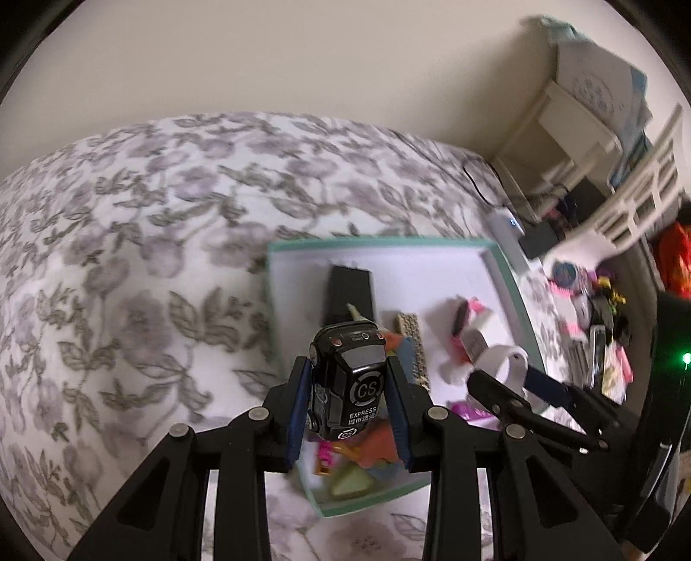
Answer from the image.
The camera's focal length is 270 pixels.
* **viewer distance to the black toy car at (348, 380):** 10.5 centimetres
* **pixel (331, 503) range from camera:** 16.8 centimetres
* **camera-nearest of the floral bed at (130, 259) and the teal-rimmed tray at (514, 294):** the floral bed
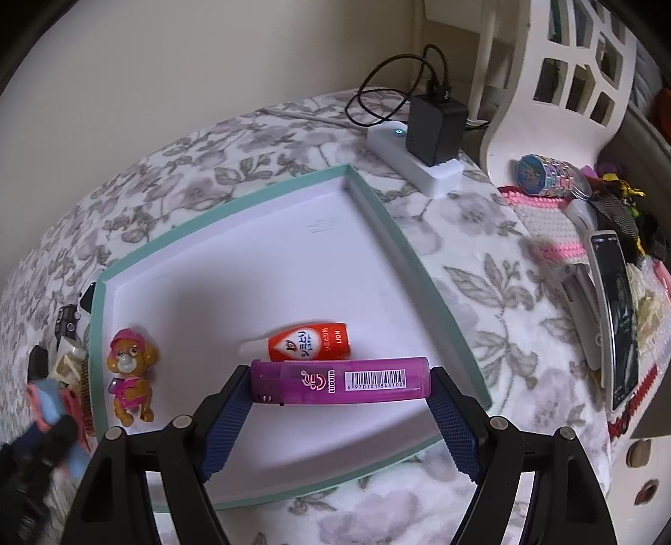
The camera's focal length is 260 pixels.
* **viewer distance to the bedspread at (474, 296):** 19.0 centimetres
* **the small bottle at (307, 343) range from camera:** 15.7 centimetres
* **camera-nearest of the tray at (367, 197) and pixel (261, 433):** pixel (261, 433)
